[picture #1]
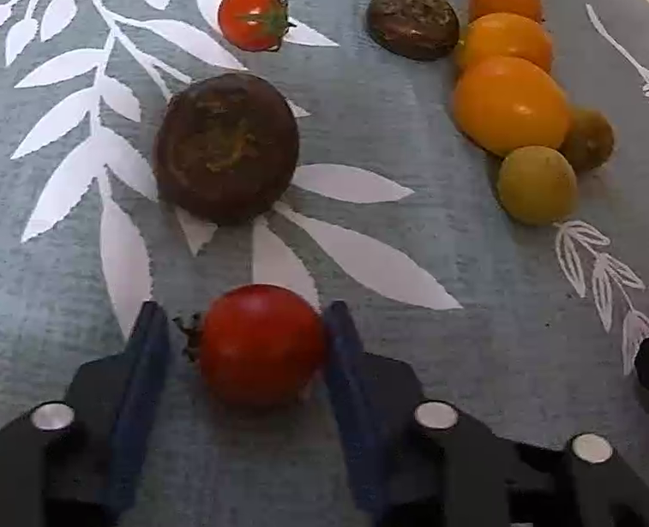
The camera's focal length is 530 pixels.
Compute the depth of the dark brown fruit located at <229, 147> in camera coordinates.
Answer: The dark brown fruit located at <229, 147> has a depth from the camera of 13.7 centimeters.
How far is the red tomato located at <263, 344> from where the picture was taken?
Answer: Relative to the camera, the red tomato located at <263, 344> sits at a depth of 10.9 centimeters.
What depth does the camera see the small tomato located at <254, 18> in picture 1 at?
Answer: From where the picture was taken, the small tomato located at <254, 18> in picture 1 is about 18.0 centimeters away.
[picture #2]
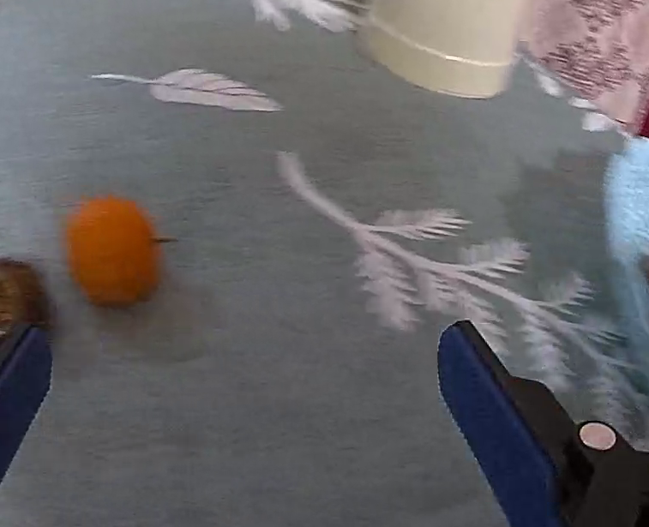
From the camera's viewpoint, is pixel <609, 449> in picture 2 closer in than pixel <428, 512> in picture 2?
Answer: yes
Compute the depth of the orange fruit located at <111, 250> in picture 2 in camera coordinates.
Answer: Relative to the camera, the orange fruit located at <111, 250> in picture 2 sits at a depth of 17.1 centimeters.
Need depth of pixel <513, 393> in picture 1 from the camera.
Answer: In camera coordinates, pixel <513, 393> in picture 1 has a depth of 13.9 centimeters.
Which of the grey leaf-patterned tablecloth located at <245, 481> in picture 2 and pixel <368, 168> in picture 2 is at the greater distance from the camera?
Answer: Between pixel <368, 168> in picture 2 and the grey leaf-patterned tablecloth located at <245, 481> in picture 2, the one that lies farther from the camera is pixel <368, 168> in picture 2.
